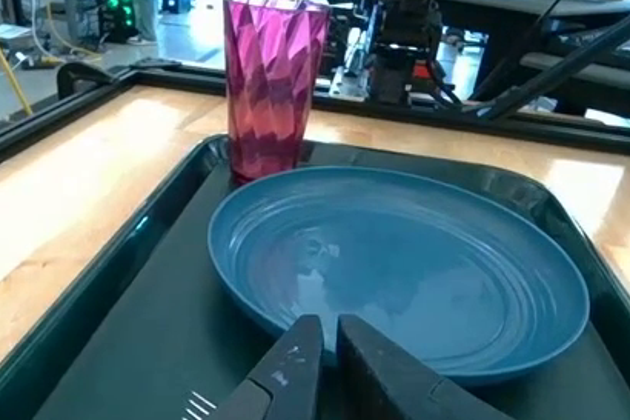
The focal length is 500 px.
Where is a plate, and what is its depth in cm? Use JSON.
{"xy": [374, 243], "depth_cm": 41.1}
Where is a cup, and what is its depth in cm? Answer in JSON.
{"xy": [274, 26], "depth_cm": 40.1}
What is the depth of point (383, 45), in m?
0.67
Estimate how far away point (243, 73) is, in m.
0.42
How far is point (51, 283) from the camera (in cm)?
34.1
